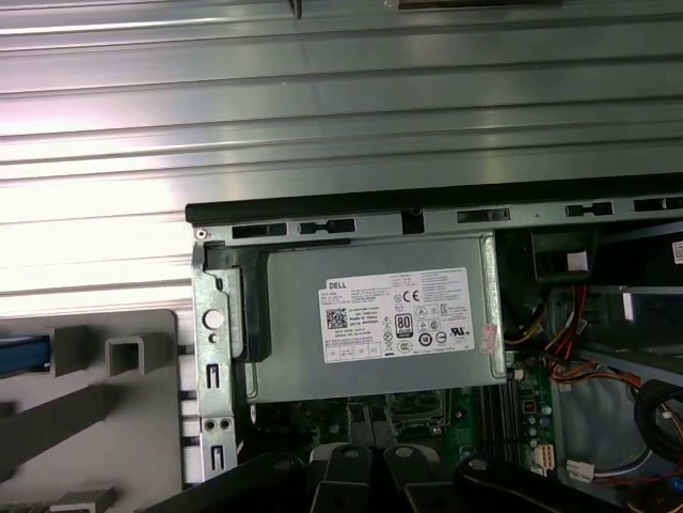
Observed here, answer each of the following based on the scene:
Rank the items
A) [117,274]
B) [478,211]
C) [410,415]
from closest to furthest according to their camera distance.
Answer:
[478,211] < [410,415] < [117,274]

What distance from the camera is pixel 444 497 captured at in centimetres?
8.7

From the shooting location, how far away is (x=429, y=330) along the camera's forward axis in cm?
21.7

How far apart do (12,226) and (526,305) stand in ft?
1.515

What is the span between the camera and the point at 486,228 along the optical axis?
213mm

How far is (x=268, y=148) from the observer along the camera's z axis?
38.2 centimetres

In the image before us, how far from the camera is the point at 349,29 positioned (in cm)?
39.0

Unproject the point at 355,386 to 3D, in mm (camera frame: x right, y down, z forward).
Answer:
(7, 63, 214)

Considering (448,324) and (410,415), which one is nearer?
(448,324)

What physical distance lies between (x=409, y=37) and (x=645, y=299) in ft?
1.033

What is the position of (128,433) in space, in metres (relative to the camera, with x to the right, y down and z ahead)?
(-0.183, 0.147, 0.359)

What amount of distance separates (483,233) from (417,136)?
19.4 cm

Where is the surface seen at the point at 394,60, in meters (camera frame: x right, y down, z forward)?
(0.049, -0.187, 0.389)

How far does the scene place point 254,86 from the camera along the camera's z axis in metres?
0.385

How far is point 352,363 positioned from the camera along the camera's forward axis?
8.47 inches

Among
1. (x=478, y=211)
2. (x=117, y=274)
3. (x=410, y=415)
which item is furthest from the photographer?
(x=117, y=274)

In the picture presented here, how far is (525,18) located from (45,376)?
539 mm

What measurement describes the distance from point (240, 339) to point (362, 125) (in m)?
0.253

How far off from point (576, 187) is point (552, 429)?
0.780 ft

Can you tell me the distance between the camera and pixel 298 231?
20.8cm

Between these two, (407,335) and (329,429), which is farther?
(329,429)

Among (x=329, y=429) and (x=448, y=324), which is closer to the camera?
(x=448, y=324)

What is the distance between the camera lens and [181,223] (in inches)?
14.81
